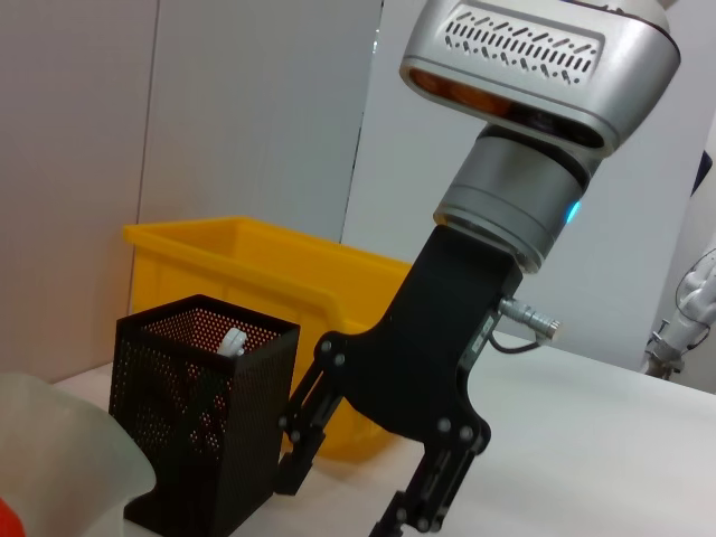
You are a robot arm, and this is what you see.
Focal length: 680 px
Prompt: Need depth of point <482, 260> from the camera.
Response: Measured from the camera, point <482, 260> is 26.7 centimetres away.

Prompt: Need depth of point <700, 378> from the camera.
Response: Measured from the camera, point <700, 378> is 215.9 centimetres away.

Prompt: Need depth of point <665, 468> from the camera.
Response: Measured from the camera, point <665, 468> is 55.0 centimetres away.

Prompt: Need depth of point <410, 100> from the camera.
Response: Measured from the camera, point <410, 100> is 84.8 centimetres away.

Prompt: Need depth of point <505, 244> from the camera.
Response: Measured from the camera, point <505, 244> is 26.2 centimetres away.

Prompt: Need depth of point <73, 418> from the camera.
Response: Measured from the camera, point <73, 418> is 36.5 centimetres away.

